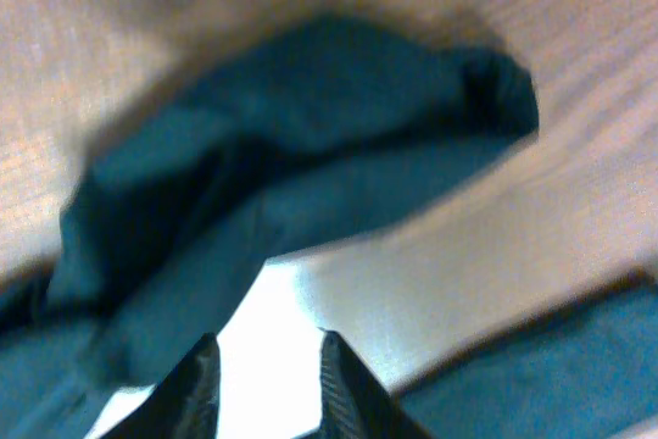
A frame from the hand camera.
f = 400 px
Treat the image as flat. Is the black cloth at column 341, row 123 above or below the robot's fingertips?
Above
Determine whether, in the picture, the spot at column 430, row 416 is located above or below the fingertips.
Below
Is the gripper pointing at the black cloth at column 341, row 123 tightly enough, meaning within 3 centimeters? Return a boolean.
False
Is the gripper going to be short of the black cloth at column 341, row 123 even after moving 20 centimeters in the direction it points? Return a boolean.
False
